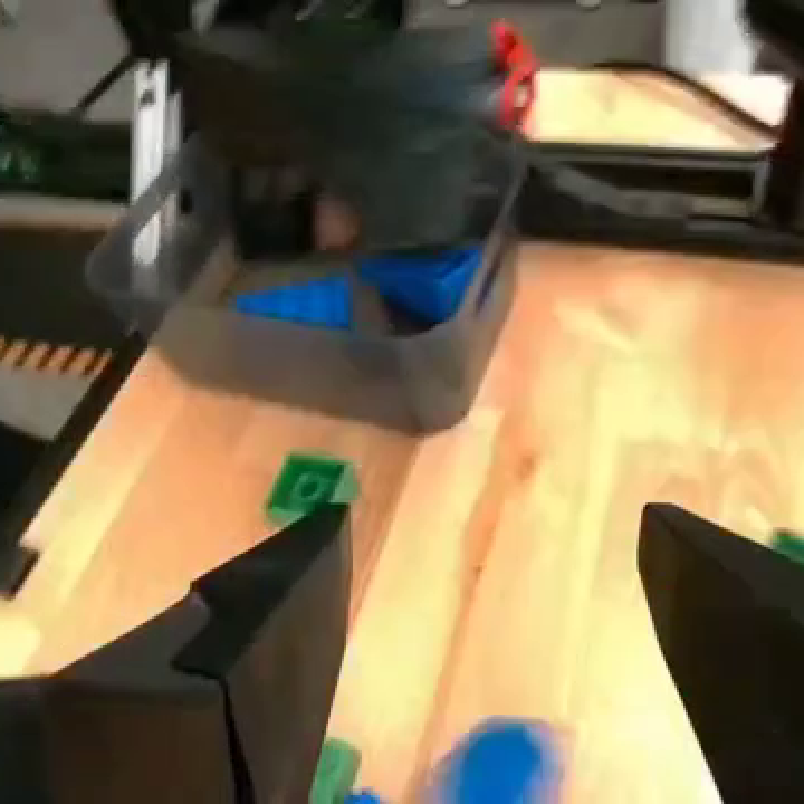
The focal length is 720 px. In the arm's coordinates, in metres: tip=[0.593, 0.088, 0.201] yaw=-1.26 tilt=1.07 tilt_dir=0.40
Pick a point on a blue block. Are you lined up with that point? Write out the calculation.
Blue block: pixel (499, 760)
Going straight down, the gripper lands: below the picture
Gap right in the picture ≈ -0.020 m
Gap up in the picture ≈ 0.015 m
Picture right, in the arm's axes = (cos(yaw), sin(yaw)) = (cos(-1.26), sin(-1.26)) = (0.306, -0.952)
Picture up, in the arm's axes = (-sin(yaw), cos(yaw)) = (0.952, 0.306)
Move = gap right × picture right + gap up × picture up = -0.020 × (0.306, -0.952) + 0.015 × (0.952, 0.306) = (0.008, 0.024) m
Target = tip + move = (0.593, 0.088) + (0.008, 0.024) = (0.601, 0.112) m
Distance to move = √(0.008² + 0.024²) = 0.025 m
Lined up (within 0.02 m)? 0.025 ≥ 0.02, so no
